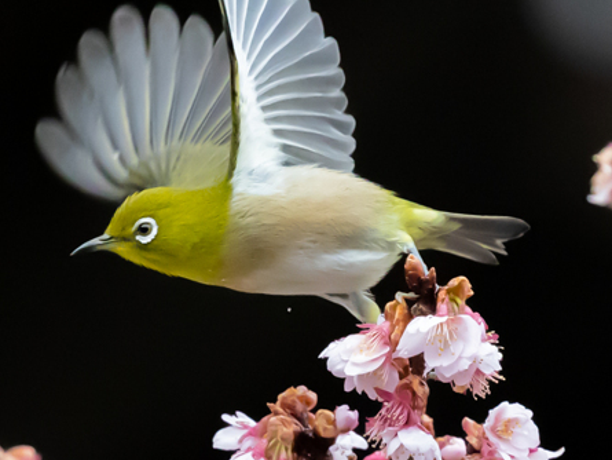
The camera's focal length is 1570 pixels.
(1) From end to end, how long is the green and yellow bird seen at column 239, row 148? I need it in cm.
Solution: 9.7 cm
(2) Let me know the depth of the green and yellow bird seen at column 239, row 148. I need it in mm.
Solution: 319 mm
